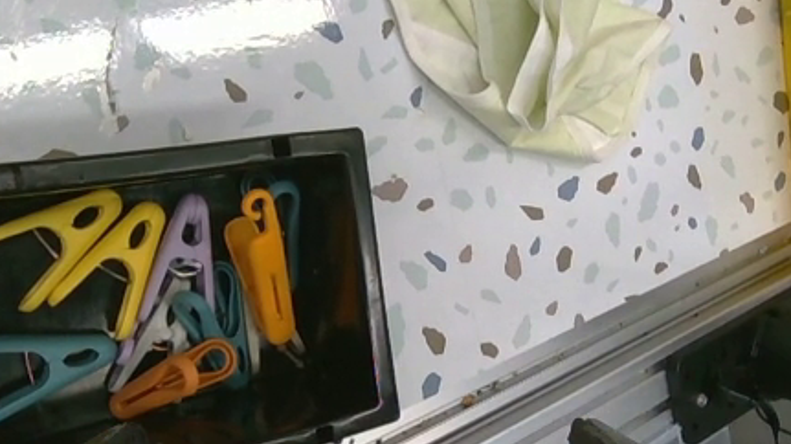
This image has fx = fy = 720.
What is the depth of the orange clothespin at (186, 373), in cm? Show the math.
Actual size ≈ 5.6 cm
Opposite edges: (110, 408), (234, 352)
Size in the image = √((234 - 110)² + (408 - 352)²) = 136 px
Depth = focal length · actual size / size in the image = 720 · 5.6 / 136 = 29.6 cm
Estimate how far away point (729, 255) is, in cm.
51.7
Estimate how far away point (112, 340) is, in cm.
29.9
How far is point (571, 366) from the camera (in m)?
0.450
